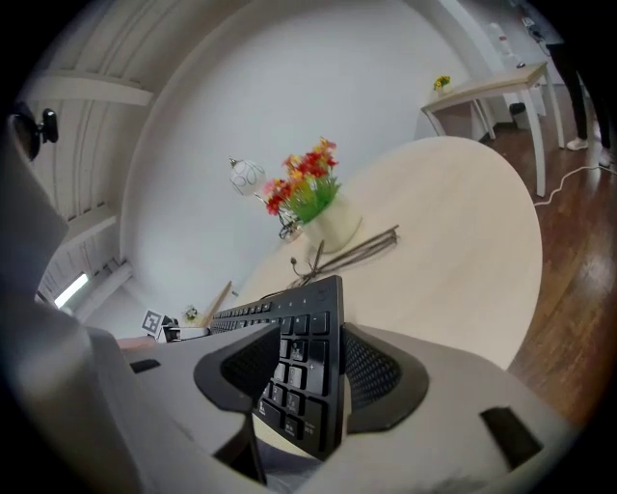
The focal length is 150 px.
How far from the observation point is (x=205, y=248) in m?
1.49

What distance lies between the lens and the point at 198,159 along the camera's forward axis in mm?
1030

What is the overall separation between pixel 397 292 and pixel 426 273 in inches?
1.41

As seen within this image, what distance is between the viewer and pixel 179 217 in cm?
128.9

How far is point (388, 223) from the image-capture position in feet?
0.74

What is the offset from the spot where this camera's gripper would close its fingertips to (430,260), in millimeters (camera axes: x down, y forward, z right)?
(-40, 22, 133)

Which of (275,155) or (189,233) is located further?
(189,233)

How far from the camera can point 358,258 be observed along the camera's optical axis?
0.22 meters

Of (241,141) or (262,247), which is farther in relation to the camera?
(262,247)

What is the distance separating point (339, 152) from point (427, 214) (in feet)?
3.95

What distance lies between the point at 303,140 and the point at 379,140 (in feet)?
2.19

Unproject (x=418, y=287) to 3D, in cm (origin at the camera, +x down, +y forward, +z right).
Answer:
(3.8, 12.2, 10.7)

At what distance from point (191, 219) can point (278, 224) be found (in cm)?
99.1

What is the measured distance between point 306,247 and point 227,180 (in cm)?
121.3

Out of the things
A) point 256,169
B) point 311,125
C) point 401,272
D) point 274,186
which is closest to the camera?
point 401,272

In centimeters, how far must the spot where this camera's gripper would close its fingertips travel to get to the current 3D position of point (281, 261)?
42.9

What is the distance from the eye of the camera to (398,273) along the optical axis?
15.1cm

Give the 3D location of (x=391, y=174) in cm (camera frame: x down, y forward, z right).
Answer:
(-20.8, 35.0, 22.7)

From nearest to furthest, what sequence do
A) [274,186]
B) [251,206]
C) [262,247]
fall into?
[274,186], [251,206], [262,247]

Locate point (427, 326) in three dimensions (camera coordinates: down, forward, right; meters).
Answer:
(0.065, 0.092, 0.097)

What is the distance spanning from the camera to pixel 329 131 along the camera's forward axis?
3.290 ft

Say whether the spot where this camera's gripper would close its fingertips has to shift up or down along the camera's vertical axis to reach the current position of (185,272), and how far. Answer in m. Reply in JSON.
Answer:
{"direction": "down", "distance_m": 0.285}

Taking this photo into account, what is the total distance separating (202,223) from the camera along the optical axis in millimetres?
1342

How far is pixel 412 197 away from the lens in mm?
221

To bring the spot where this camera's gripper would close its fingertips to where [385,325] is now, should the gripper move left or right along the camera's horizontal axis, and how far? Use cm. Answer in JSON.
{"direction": "right", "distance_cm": 7.9}

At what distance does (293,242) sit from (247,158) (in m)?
1.02

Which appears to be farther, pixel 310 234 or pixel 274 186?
pixel 310 234
